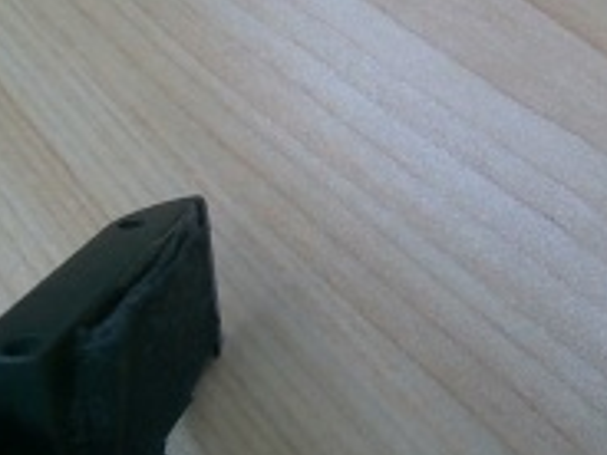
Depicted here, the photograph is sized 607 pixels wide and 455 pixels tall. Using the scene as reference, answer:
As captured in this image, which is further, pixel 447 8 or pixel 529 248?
pixel 447 8

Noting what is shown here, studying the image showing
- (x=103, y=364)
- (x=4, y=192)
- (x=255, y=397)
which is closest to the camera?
(x=103, y=364)

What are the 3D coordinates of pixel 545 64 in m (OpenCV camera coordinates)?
(0.042, -0.028, 0.117)

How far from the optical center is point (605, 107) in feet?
0.368

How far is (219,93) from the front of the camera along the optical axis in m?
0.125

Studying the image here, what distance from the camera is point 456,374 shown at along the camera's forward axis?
0.099 meters

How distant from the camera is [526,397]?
0.096 meters

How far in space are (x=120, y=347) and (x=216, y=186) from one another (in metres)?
0.054

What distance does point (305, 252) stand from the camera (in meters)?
0.110

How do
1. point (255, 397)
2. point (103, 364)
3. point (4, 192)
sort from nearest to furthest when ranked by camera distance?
point (103, 364) < point (255, 397) < point (4, 192)

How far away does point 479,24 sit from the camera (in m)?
0.123

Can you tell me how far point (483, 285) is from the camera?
0.103 meters

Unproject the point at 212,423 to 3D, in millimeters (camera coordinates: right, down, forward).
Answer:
(-11, 26, 102)

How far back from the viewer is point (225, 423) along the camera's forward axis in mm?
102

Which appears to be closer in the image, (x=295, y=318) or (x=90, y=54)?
(x=295, y=318)

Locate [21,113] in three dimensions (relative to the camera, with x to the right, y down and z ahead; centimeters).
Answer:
(-4.6, -1.9, 12.9)

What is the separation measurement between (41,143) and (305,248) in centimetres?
4.8

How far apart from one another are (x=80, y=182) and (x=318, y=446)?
0.186 feet

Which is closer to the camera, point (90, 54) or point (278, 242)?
point (278, 242)

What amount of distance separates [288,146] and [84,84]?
0.125ft

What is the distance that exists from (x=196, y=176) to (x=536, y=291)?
5.6 cm

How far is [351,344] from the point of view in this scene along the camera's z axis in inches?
4.06
